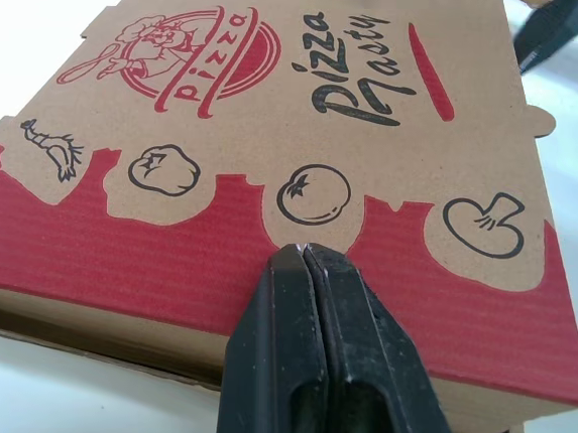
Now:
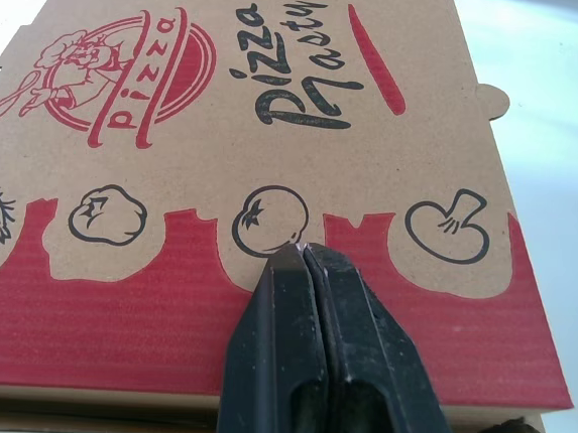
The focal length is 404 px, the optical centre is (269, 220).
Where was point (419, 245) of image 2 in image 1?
[454, 235]
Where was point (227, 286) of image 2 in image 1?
[267, 244]
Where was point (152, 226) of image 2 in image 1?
[204, 183]
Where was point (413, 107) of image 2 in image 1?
[461, 116]
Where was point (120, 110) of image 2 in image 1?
[187, 84]
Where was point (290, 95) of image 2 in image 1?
[345, 91]
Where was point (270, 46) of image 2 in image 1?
[332, 49]
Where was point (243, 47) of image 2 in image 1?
[307, 47]
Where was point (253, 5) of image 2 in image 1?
[320, 13]
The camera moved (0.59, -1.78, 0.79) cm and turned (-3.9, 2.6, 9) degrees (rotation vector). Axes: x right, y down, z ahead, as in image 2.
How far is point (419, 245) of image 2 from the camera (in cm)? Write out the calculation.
Match in image 1: (454, 235)
Lens distortion: small
Corrected for the turn = (454, 235) rotated by (3.9, -2.6, -9) degrees = (431, 180)
Shift in y = 180 − 245 = -65 px
Pixels from centre = 180 − 220 = -40 px
Depth = (focal length × move down − pixels from centre × move ahead) / shift = (404 × (-1.78) − (-40) × 0.79) / (-65) = (-719.12 − (-31.6)) / (-65) = -687.52 / (-65) = 10.6 cm
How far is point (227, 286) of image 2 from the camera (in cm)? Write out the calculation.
Match in image 1: (267, 244)
Lens distortion: small
Corrected for the turn = (267, 244) rotated by (3.9, -2.6, -9) degrees = (250, 218)
Shift in y = 218 − 286 = -68 px
Pixels from centre = 218 − 220 = -2 px
Depth = (focal length × move down − pixels from centre × move ahead) / shift = (404 × (-1.78) − (-2) × 0.79) / (-68) = (-719.12 − (-1.58)) / (-68) = -717.54 / (-68) = 10.6 cm
